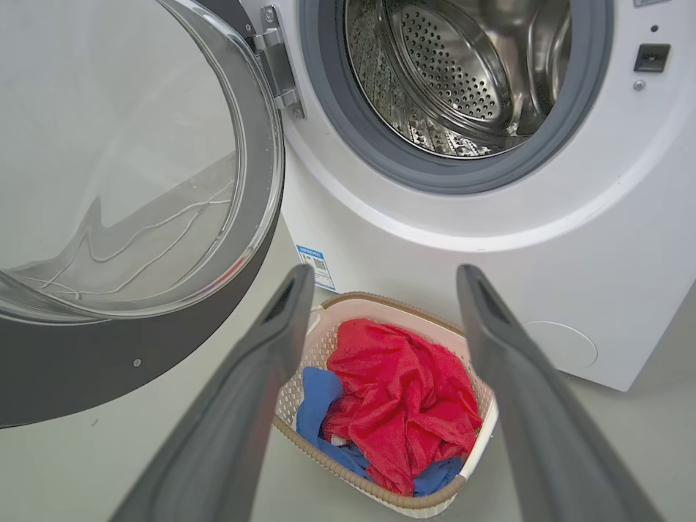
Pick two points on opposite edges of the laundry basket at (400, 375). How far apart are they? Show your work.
Physical span ≈ 24.8 cm
Opposite edges: (347, 482), (431, 315)
Apparent span = √((431 - 347)² + (482 - 315)²) = 187 px
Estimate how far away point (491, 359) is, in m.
0.086
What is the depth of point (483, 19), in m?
0.653
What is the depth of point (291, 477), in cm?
53.5
